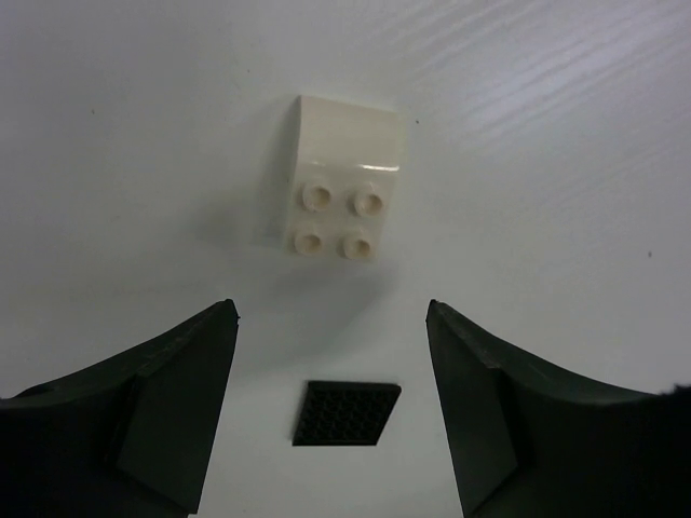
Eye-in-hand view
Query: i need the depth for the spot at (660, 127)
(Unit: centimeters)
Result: Approximately 15.5 centimeters.
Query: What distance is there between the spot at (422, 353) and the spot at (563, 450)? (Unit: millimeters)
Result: Approximately 149 millimeters.
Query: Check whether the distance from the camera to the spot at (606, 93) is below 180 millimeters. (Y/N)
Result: Y.
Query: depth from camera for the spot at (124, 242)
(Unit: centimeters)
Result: Approximately 14.8 centimeters.
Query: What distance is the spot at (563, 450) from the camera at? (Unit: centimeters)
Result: Approximately 5.8 centimeters.
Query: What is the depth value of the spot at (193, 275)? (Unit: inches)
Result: Approximately 6.3 inches.
